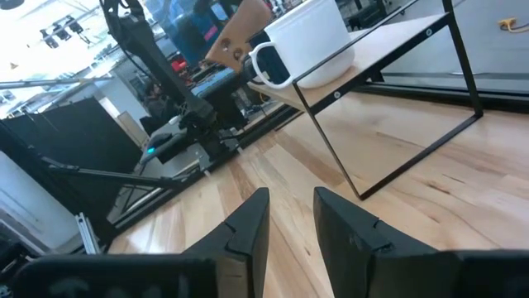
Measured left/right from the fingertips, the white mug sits 3.6 cm to the right.
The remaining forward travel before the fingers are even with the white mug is 22.3 cm.
